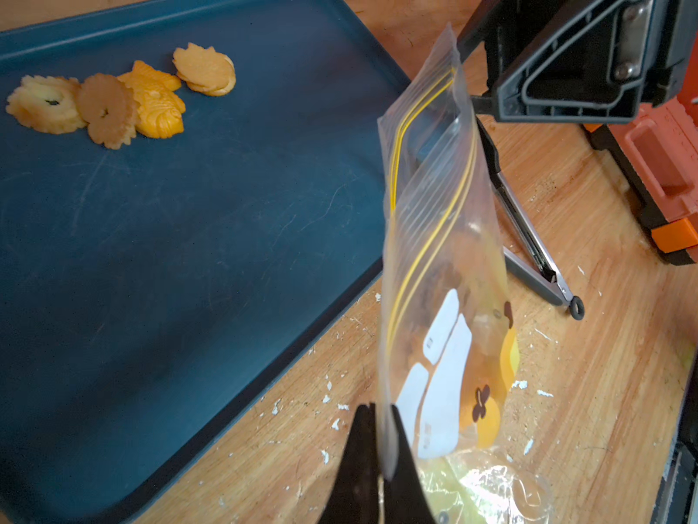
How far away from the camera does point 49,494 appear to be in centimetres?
16.1

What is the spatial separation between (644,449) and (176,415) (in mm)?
415

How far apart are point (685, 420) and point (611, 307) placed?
139 mm

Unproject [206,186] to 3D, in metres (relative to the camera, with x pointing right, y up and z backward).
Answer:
(-0.100, 0.051, -0.222)

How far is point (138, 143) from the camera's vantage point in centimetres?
22.0

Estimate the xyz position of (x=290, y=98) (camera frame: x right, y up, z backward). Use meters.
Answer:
(-0.050, 0.136, -0.263)

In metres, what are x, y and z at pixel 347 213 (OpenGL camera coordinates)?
(0.001, 0.039, -0.246)

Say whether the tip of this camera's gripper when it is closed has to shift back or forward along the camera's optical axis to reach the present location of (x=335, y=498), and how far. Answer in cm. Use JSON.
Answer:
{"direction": "back", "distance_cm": 3.2}

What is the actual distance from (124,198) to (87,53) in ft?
0.371

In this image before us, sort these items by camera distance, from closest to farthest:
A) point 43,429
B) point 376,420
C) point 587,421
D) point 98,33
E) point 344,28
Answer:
point 376,420, point 43,429, point 98,33, point 587,421, point 344,28

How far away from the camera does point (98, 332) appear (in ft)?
0.601

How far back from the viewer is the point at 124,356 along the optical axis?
0.183 meters

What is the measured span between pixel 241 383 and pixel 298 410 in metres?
0.041

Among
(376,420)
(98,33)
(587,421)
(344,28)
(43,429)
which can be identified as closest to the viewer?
(376,420)

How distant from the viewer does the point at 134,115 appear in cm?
19.9

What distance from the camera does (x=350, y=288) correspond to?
0.228m

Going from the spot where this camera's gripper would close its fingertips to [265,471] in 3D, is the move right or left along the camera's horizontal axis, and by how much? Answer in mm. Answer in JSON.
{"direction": "left", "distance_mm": 60}

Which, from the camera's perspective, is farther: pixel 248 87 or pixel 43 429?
pixel 248 87

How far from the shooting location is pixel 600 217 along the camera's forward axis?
35.2cm

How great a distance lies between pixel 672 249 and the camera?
34.5cm

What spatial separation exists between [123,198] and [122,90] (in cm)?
6.3

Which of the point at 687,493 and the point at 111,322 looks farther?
the point at 687,493

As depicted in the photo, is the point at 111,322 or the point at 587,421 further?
the point at 587,421

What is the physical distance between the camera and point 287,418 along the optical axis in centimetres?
20.0

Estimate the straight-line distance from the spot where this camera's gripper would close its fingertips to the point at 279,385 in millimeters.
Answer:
126

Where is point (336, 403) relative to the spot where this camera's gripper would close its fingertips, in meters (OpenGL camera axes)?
(-0.018, -0.044, -0.113)

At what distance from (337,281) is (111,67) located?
0.722 feet
